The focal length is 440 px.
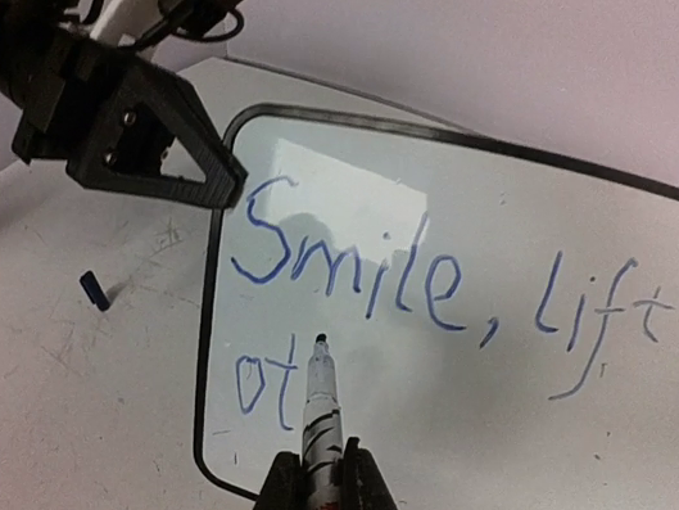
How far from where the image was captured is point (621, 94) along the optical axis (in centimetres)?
43.6

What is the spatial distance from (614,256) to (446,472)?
0.414ft

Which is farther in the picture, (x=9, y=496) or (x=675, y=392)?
(x=9, y=496)

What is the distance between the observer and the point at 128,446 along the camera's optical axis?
261mm

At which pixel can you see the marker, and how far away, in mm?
(320, 406), 109 mm

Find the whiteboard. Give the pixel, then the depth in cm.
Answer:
(561,234), 16.2 cm

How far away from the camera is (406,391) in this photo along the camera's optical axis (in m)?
0.191

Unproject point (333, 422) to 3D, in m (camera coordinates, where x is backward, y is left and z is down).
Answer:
(-0.103, 0.001, 0.041)

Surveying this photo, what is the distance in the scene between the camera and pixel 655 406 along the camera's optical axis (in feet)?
0.531

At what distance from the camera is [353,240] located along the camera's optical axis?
0.185m

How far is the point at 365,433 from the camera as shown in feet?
0.660

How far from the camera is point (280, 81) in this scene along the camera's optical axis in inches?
26.27

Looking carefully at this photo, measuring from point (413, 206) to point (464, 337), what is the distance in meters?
0.059

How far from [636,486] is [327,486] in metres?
0.190

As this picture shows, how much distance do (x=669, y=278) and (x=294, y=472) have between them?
0.167 metres

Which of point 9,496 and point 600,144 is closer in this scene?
point 9,496

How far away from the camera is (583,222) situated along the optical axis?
159 millimetres

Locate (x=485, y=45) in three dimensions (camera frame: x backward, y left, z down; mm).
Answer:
(-511, -193, -271)

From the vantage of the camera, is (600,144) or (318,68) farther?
(318,68)
